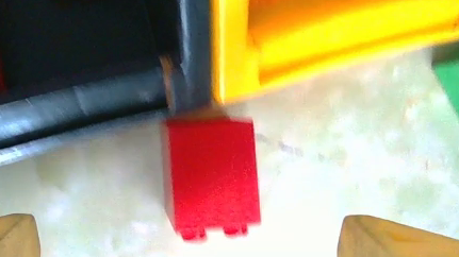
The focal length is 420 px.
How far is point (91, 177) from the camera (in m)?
0.17
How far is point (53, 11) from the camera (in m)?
0.17
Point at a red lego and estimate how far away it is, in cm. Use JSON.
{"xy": [210, 154], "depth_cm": 15.1}
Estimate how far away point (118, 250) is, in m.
0.17
